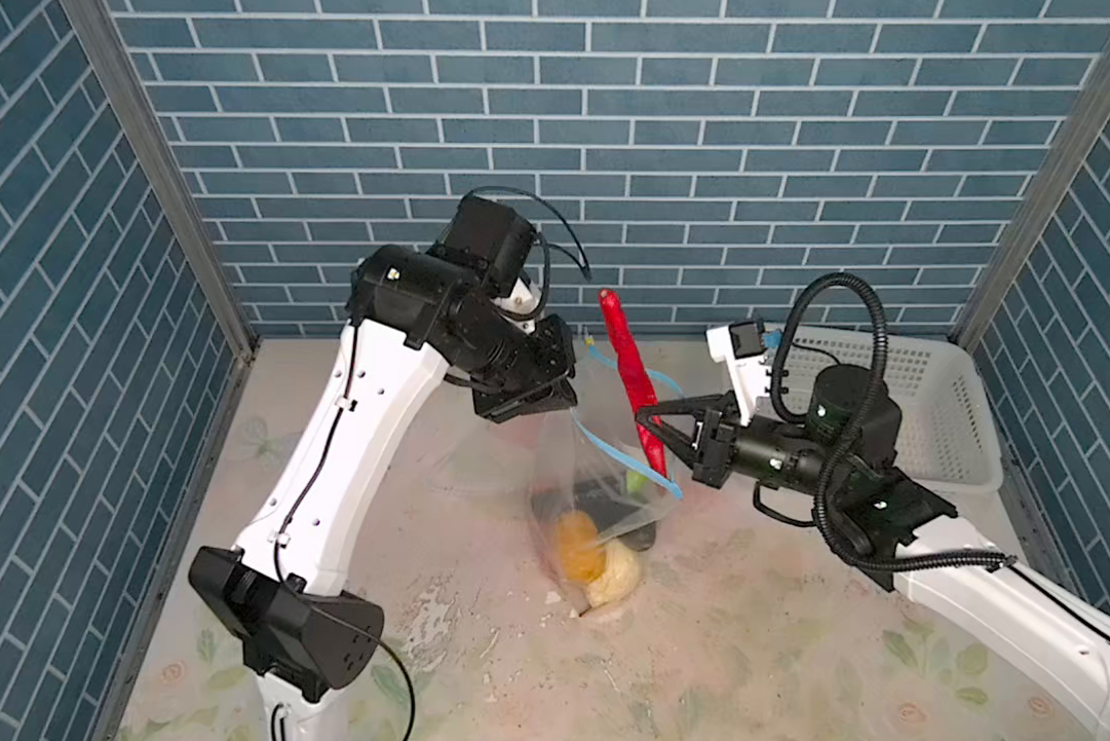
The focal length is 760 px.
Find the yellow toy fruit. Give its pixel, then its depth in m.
(578, 551), 0.862 m
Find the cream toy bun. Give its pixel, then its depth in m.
(619, 573), 0.902 m
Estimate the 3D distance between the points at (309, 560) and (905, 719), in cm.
71.3
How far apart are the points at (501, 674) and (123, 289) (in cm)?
66.8
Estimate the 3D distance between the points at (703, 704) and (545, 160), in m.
0.715
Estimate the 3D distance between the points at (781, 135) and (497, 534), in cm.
64.8
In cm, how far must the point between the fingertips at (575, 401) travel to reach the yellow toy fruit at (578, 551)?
20.1
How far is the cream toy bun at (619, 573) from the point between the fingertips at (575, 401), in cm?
25.8
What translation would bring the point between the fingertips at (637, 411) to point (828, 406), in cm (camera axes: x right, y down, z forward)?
13.9, -0.5, -13.8
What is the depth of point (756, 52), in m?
0.904
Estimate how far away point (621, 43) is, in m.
0.896
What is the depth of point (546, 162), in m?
1.021
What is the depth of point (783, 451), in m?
0.666
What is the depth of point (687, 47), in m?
0.902
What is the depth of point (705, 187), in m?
1.048
